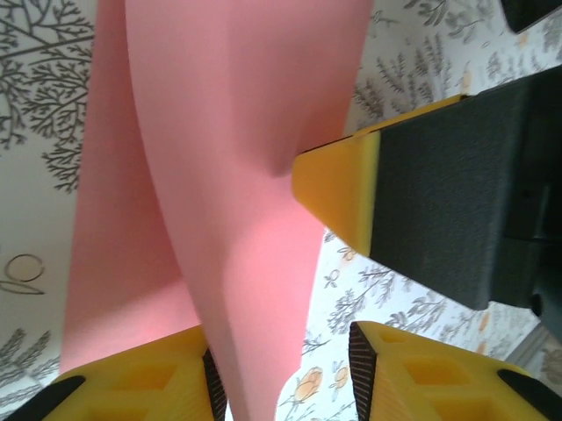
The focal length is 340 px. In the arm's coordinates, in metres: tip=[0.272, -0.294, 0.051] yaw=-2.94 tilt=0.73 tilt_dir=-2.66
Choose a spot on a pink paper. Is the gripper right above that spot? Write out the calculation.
Pink paper: pixel (242, 82)
Going straight down, the gripper lands at: (222, 289)
Gap right in the picture ≈ 0.013 m
Gap up in the picture ≈ 0.070 m
Picture right, in the arm's axes = (cos(yaw), sin(yaw)) = (cos(-2.94), sin(-2.94)) = (-0.980, -0.200)
Picture up, in the arm's axes = (-sin(yaw), cos(yaw)) = (0.200, -0.980)
Move = gap right · picture right + gap up · picture up = 0.013 · (-0.980, -0.200) + 0.070 · (0.200, -0.980) = (0.001, -0.071) m
New position = tip + move = (0.272, -0.294) + (0.001, -0.071) = (0.273, -0.365) m
Distance to move = √(0.001² + (-0.071)²) = 0.071 m
Lined up (within 0.02 m)? 0.071 ≥ 0.02, so no
